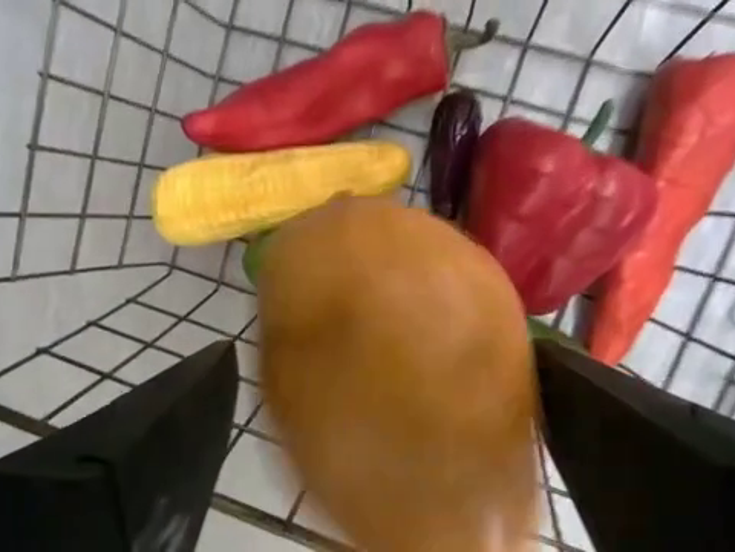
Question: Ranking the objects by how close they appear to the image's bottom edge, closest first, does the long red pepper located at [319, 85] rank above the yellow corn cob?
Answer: no

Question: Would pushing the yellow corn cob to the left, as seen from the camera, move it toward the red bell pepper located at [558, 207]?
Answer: no

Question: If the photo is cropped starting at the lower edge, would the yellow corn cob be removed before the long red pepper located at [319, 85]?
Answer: yes

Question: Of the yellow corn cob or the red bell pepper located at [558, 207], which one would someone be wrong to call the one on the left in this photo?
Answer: the red bell pepper

